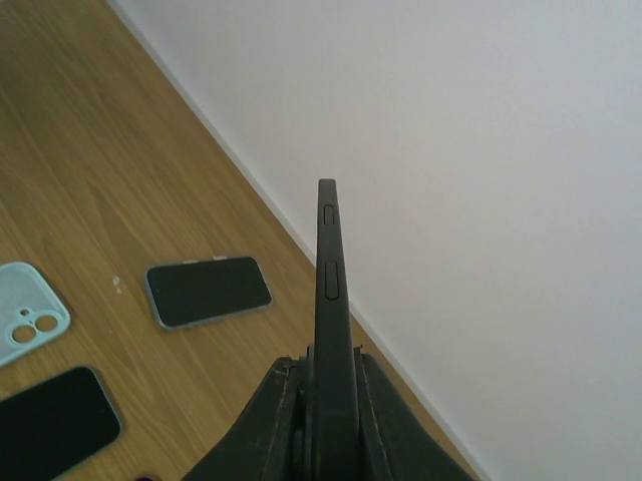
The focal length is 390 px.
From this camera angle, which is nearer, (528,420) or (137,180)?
(137,180)

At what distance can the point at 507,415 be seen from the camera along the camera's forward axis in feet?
1.78

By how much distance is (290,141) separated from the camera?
0.57 m

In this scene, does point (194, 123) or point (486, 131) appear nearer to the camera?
point (486, 131)

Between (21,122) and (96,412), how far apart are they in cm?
32.1

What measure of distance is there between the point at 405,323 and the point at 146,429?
363 millimetres

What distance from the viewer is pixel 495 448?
572mm

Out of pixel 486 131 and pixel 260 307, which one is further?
pixel 260 307

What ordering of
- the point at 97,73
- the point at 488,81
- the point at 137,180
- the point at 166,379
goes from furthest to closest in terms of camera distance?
the point at 97,73
the point at 137,180
the point at 488,81
the point at 166,379

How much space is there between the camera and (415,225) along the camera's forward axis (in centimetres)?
51.2

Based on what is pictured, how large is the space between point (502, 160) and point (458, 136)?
0.06 metres

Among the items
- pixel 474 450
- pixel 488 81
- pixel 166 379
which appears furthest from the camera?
pixel 474 450

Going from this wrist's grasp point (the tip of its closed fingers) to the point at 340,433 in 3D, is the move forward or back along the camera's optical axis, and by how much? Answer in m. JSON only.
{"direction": "back", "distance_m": 0.031}

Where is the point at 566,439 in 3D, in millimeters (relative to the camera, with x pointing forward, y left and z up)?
(512, -321, -260)

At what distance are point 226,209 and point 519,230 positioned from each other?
0.37 metres

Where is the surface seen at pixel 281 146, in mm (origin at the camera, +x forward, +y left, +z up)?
(579, 61, 141)

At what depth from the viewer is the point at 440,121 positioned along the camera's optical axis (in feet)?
1.48

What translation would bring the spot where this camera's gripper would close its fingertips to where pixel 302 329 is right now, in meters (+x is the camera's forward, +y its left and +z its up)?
(0.416, 0.027, -0.081)

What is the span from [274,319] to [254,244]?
0.363 feet

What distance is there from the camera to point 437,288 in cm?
52.7

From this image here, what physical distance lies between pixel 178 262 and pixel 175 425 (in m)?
0.17

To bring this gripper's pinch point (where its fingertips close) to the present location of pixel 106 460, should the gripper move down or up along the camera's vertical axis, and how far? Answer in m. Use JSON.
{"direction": "down", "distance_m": 0.143}

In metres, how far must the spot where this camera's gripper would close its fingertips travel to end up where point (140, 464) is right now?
0.32

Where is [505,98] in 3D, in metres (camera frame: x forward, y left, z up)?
(0.409, -0.192, 0.151)

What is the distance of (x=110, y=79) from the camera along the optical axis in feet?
1.77

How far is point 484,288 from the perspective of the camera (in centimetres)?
49.5

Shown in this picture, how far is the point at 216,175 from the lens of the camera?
56.6 cm
